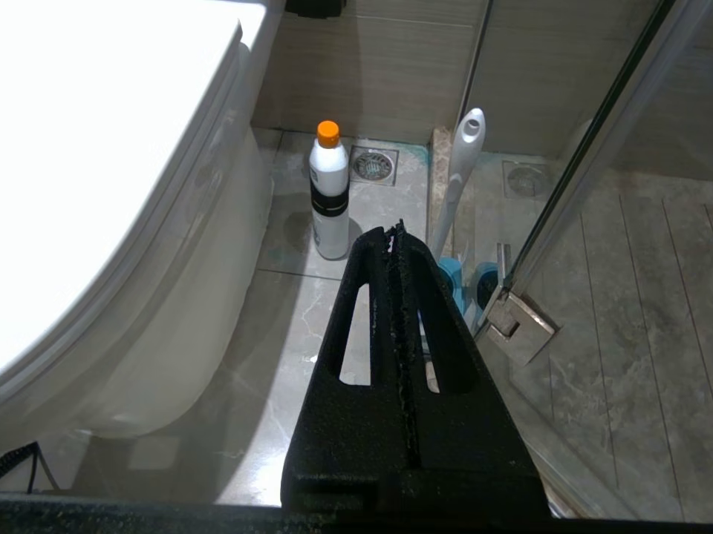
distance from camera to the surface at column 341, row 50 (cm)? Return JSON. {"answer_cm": 90}
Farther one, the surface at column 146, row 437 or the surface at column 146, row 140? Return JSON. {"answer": "surface at column 146, row 437"}
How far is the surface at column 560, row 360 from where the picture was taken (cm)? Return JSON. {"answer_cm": 49}
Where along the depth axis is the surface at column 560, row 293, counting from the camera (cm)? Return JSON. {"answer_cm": 42}
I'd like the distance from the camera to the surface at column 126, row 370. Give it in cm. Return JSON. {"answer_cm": 49}
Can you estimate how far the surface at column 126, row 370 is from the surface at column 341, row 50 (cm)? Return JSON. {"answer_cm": 69}
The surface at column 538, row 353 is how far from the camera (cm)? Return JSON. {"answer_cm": 49}
